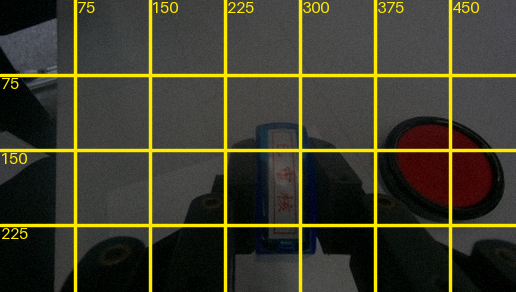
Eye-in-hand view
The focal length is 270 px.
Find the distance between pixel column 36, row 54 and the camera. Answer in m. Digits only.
1.213

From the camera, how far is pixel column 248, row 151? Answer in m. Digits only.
0.095

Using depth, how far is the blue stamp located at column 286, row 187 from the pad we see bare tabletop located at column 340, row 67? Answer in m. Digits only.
0.164

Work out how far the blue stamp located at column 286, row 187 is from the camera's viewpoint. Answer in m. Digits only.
0.084

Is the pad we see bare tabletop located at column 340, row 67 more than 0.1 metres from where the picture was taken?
Yes

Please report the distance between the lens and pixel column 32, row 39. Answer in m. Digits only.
1.259

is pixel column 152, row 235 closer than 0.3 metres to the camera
Yes

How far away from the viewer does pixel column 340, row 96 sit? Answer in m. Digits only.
0.203

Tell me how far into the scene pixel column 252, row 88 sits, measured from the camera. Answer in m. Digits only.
0.209

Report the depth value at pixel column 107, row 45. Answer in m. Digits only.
0.237

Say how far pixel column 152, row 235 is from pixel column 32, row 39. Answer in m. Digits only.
1.599

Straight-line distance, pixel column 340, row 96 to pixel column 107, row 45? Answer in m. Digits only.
0.208

